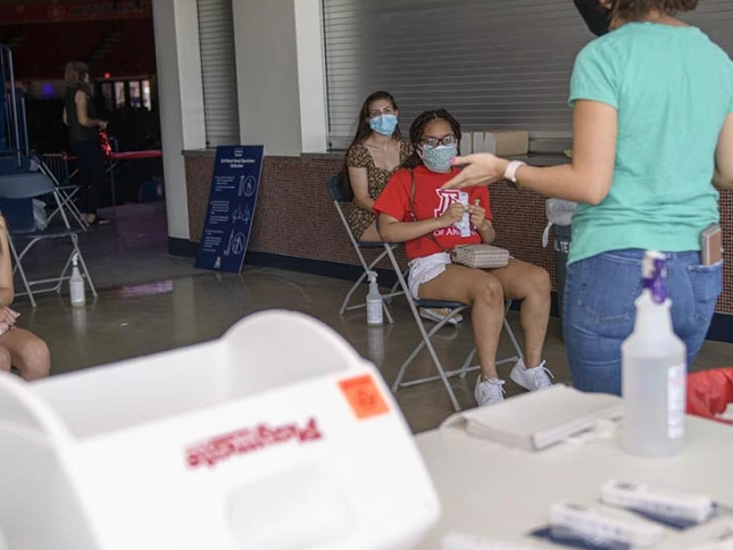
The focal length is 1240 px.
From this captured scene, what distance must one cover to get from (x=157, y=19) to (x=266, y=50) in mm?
1429

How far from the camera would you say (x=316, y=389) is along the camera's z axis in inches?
51.2

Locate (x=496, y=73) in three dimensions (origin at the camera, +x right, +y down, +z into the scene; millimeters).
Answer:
(750, -1167, 7218)

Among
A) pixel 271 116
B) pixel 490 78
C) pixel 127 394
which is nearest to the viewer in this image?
pixel 127 394

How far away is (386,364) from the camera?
18.7ft

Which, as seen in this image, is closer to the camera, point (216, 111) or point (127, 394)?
point (127, 394)

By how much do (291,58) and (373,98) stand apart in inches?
91.3

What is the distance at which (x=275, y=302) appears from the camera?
24.6 ft

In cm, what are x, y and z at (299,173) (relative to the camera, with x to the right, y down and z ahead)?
(-45, -69, 842)

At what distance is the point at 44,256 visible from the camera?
10.4 metres

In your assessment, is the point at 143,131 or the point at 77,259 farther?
the point at 143,131

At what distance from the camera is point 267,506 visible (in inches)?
48.9

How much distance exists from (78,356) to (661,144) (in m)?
4.52

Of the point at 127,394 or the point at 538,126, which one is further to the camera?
the point at 538,126

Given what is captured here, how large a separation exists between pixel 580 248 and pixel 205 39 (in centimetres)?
750

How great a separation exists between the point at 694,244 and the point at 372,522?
1252mm

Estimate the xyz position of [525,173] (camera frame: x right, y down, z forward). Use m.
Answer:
(0.29, -0.18, 2.23)

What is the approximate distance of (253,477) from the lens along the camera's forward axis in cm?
120

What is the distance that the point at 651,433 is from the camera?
176 centimetres

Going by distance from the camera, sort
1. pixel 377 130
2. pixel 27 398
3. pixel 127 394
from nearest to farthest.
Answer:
1. pixel 27 398
2. pixel 127 394
3. pixel 377 130

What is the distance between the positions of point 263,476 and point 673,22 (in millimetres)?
1432

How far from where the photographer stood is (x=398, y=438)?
1.32 metres

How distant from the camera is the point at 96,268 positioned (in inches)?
366
